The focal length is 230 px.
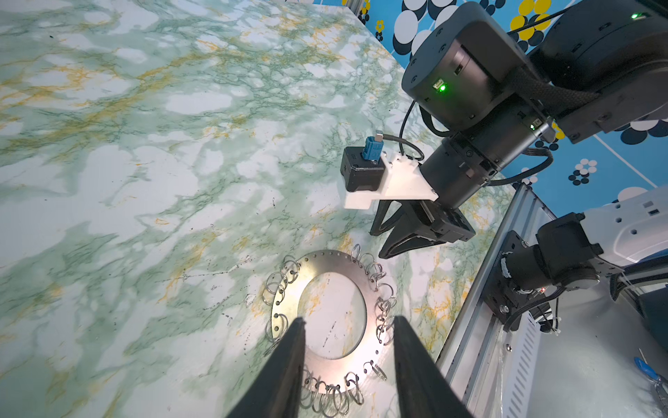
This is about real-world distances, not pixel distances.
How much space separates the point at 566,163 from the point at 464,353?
0.541 m

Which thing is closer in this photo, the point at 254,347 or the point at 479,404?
the point at 254,347

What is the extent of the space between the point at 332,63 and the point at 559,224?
1.676 feet

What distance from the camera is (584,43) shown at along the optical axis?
0.162 meters

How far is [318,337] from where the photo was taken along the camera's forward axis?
0.843 ft

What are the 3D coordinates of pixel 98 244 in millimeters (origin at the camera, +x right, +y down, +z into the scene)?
(-228, 41, 215)

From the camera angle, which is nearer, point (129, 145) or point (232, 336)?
point (232, 336)

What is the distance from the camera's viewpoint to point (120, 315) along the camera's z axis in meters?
0.200

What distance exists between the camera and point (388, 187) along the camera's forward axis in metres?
0.209

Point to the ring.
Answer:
(286,304)

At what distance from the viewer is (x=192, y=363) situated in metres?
0.205

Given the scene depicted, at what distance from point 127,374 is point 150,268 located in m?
0.079

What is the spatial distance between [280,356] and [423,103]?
181 millimetres

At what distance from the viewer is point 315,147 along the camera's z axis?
388 millimetres

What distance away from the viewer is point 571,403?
359mm

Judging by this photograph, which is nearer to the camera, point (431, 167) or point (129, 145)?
point (431, 167)

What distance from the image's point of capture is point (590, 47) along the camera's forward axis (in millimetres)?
157

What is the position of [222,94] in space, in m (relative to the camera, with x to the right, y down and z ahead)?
(-0.187, -0.145, 0.356)
